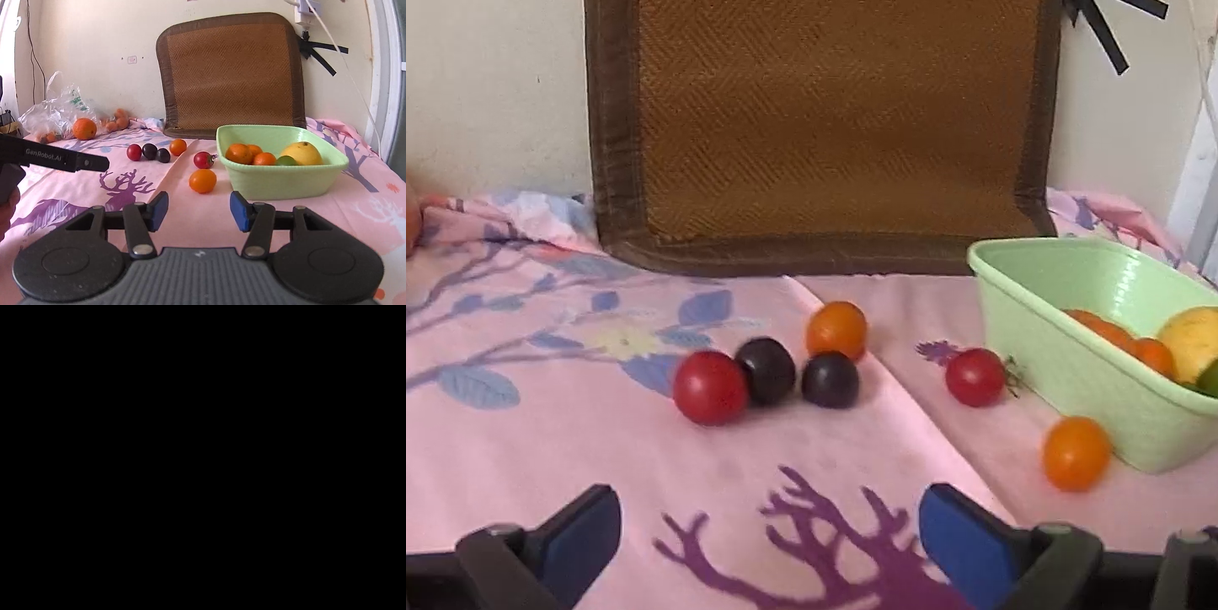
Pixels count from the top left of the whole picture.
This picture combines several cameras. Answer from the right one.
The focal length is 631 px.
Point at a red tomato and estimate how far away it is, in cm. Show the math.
Location: (709, 387)
Edges: (672, 388), (748, 388)
Apparent size = 748 − 672 = 76 px
Real size ≈ 2.9 cm
Distance = focal length × real size / apparent size = 631 × 2.9 / 76 = 24.1 cm
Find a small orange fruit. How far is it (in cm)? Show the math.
Location: (837, 331)
Edges: (806, 324), (868, 334)
Apparent size = √((868 − 806)² + (334 − 324)²) = 63 px
Real size ≈ 3.0 cm
Distance = focal length × real size / apparent size = 631 × 3.0 / 63 = 30.0 cm
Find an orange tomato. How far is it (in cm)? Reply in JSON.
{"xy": [1075, 451], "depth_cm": 23.1}
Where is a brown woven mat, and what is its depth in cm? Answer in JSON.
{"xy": [822, 48], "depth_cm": 41.8}
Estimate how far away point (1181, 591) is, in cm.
7.0
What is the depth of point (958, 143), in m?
0.482
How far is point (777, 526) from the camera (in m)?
0.209
